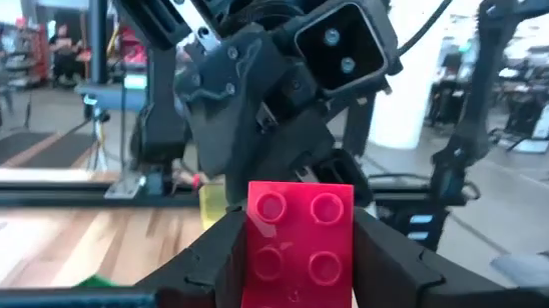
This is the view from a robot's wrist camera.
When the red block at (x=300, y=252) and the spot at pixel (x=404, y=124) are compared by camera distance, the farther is the spot at pixel (x=404, y=124).
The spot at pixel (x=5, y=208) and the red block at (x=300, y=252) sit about 24 inches from each other.
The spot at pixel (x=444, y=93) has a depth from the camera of 188 inches.
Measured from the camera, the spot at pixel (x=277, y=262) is 4 inches away.
